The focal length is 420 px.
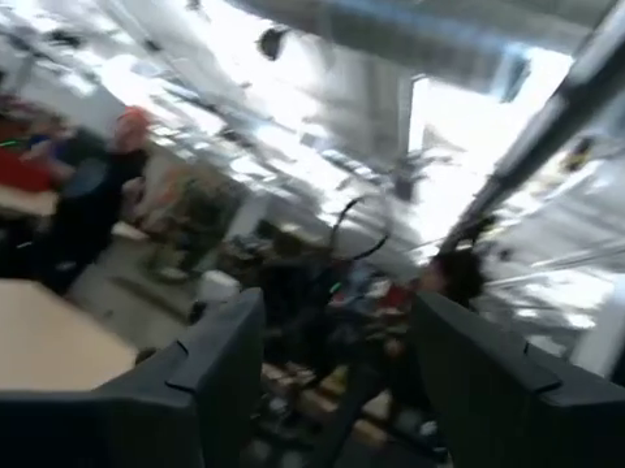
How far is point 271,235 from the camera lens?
5.859 metres

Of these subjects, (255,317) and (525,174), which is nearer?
(255,317)

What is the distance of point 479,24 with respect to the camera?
2.284m

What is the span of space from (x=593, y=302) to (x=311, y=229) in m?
3.483

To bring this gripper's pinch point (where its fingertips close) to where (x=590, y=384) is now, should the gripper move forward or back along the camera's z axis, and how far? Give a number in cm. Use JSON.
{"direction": "back", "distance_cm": 4.7}

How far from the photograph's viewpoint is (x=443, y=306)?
9.2 centimetres

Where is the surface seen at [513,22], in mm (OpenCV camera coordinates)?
(1033, -1088, 2177)

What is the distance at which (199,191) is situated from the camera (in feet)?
18.802

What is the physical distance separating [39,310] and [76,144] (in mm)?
2956

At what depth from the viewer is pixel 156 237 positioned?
5702 mm

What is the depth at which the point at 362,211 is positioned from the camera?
571.0cm

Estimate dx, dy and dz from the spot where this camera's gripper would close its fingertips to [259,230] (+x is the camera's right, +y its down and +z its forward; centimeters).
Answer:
(-74.2, -6.5, 573.3)

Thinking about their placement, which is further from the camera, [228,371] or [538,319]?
[538,319]

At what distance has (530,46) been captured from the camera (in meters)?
2.256

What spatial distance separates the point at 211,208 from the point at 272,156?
1.101 metres

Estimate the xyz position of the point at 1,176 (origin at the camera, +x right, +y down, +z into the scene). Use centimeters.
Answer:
(-206.6, -38.6, 274.2)

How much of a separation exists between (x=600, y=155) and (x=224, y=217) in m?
4.285

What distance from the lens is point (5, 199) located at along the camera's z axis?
2475 millimetres

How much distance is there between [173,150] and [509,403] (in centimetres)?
599.6

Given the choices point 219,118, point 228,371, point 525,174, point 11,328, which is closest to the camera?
point 228,371

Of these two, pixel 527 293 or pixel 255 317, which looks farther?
pixel 527 293

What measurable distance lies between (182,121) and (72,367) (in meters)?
5.011

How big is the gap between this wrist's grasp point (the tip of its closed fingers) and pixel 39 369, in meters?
1.134

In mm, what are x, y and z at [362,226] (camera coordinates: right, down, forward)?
(672, -97, 5723)

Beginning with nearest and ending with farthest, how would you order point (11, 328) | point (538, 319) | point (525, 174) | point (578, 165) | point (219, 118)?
point (11, 328) < point (525, 174) < point (578, 165) < point (538, 319) < point (219, 118)

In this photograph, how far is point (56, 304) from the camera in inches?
54.73

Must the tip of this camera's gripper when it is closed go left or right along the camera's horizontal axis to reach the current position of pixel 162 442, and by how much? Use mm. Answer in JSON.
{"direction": "left", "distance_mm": 25}
